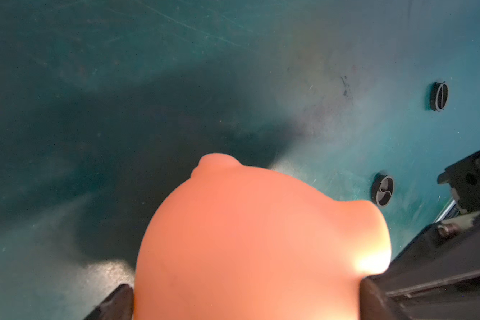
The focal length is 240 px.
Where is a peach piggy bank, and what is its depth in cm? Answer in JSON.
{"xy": [258, 255], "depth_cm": 8.2}
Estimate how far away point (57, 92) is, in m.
0.109
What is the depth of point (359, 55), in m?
0.213
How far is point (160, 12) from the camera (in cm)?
12.4
